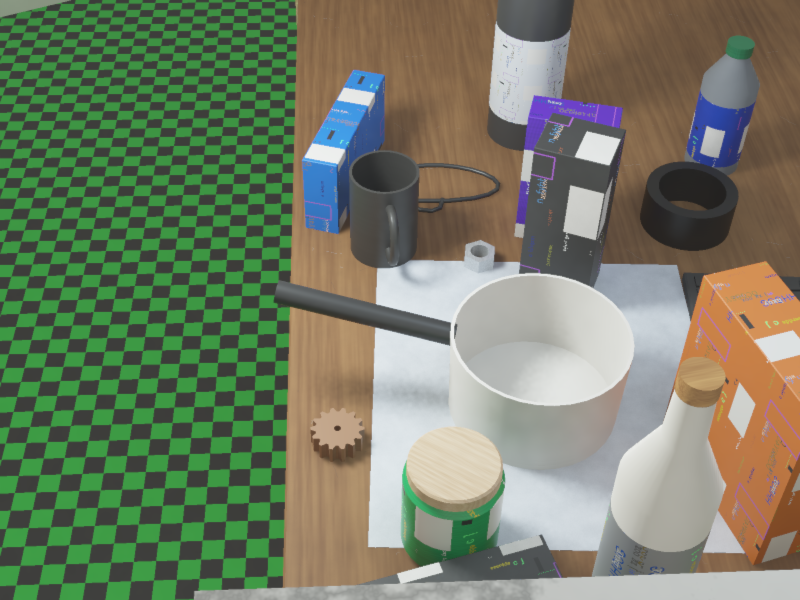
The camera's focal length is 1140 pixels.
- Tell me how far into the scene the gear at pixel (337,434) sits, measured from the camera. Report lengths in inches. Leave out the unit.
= 42.1
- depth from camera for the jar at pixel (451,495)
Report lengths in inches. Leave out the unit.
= 36.0
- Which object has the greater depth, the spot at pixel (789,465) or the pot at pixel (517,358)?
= pot at pixel (517,358)
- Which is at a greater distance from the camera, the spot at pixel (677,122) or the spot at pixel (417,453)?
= spot at pixel (677,122)
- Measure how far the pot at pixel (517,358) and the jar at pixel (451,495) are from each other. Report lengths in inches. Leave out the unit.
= 10.9
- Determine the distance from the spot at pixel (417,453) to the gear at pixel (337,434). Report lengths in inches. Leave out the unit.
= 5.7
